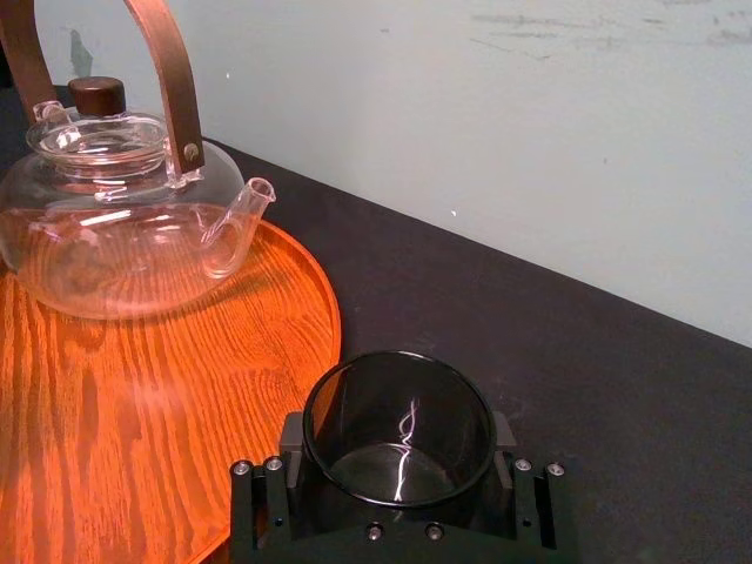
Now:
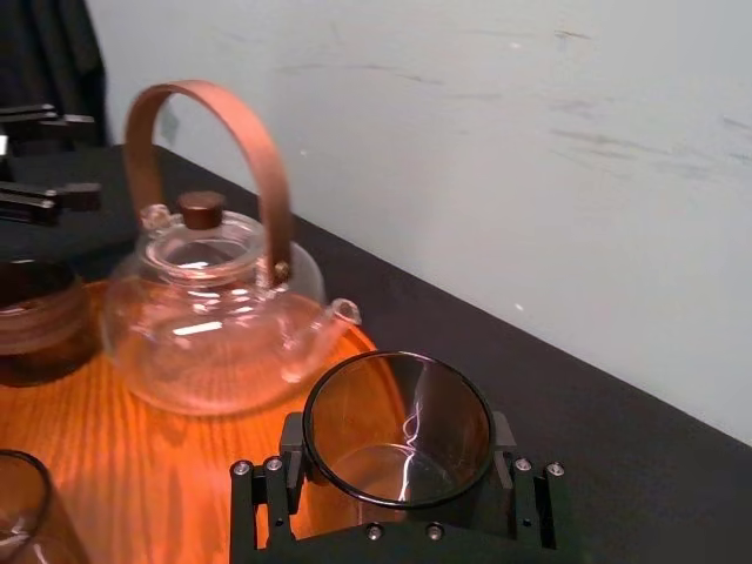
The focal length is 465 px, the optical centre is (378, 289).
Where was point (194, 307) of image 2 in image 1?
[99, 196]
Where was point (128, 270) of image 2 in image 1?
[22, 169]
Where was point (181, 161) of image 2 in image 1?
hidden
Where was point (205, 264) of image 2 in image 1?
[106, 150]
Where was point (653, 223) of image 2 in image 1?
[574, 104]
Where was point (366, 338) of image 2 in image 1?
[299, 245]
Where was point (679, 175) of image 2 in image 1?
[596, 49]
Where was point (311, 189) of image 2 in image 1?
[238, 115]
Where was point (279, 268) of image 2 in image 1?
[188, 150]
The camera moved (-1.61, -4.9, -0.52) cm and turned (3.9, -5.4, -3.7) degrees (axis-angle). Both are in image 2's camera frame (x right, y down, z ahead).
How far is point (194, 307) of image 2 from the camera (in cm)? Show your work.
In image 1: (99, 196)
Lens distortion: small
Corrected for the turn = (99, 196) rotated by (-3.9, 5.4, 3.7) degrees = (163, 217)
Disparity in y = 217 − 307 = -90 px
Pixels from centre = 217 − 289 = -72 px
Depth = (focal length × move down − pixels from centre × move ahead) ÷ disparity = (465 × (-4.9) − (-72) × (-0.52)) ÷ (-90) = (-2278.5 − 37.44) ÷ (-90) = -2315.94 ÷ (-90) = 25.7 cm
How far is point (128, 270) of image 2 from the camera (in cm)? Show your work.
In image 1: (22, 169)
Lens distortion: small
Corrected for the turn = (22, 169) rotated by (-3.9, 5.4, 3.7) degrees = (98, 189)
Disparity in y = 189 − 270 = -81 px
Pixels from centre = 189 − 289 = -100 px
Depth = (focal length × move down − pixels from centre × move ahead) ÷ disparity = (465 × (-4.9) − (-100) × (-0.52)) ÷ (-81) = (-2278.5 − 52) ÷ (-81) = -2330.5 ÷ (-81) = 28.8 cm
